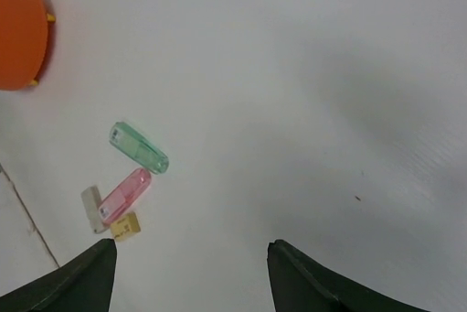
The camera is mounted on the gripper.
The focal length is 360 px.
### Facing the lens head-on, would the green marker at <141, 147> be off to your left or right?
Right

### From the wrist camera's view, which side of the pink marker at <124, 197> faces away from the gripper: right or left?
Left

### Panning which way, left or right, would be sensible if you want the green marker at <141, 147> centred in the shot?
Left

